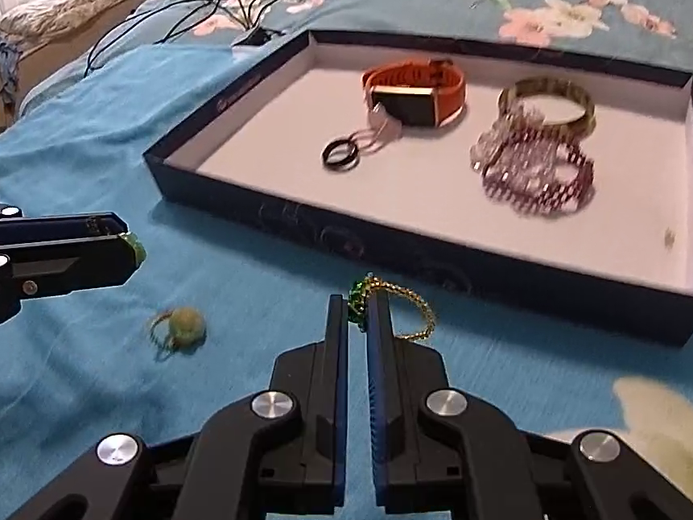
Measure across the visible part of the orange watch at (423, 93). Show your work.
Actual size ≈ 6.3 cm
Edge pixels: (365, 93), (465, 93)
Apparent size = 465 − 365 = 100 px
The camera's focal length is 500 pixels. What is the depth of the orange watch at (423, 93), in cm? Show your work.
Distance from the camera = focal length × actual size / apparent size = 500 × 6.3 / 100 = 31.5 cm
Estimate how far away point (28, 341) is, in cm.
21.5
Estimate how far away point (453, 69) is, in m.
0.324
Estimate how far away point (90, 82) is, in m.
0.491
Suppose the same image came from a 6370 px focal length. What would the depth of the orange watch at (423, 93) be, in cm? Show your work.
Distance from the camera = focal length × actual size / apparent size = 6370 × 6.3 / 100 = 401.3 cm
